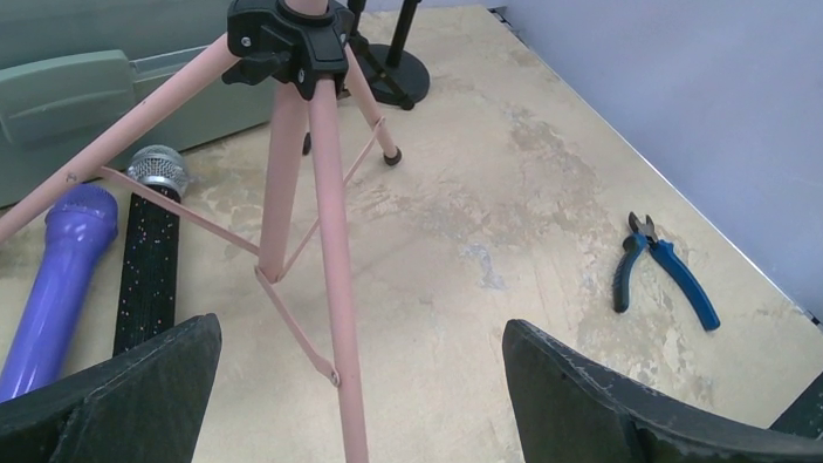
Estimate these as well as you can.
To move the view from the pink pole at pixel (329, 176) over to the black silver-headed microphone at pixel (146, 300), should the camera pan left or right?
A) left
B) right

A

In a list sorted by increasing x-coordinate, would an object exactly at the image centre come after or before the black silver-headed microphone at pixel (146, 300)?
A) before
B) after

B

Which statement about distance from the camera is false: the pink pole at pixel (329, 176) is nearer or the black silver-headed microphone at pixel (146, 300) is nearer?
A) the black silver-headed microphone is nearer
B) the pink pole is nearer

A

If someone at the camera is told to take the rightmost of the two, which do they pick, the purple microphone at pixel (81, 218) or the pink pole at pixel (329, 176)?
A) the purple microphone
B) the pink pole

B

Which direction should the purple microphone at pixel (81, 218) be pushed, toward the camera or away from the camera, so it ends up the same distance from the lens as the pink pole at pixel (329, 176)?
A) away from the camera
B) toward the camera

B

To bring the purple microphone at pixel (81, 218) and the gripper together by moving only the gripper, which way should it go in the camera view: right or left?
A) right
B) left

B

